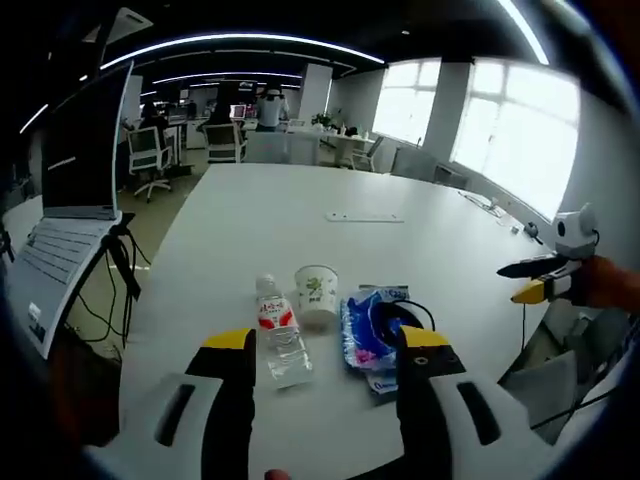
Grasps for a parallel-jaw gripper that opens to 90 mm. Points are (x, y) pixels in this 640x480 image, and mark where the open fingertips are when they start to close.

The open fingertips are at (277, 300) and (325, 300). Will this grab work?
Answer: No

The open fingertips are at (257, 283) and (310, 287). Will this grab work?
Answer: No

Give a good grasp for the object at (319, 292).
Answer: [[289, 294], [341, 298]]

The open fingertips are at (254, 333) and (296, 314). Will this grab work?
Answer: Yes

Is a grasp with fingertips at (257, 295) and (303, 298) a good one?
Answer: No

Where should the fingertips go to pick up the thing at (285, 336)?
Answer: [[250, 326], [297, 314]]

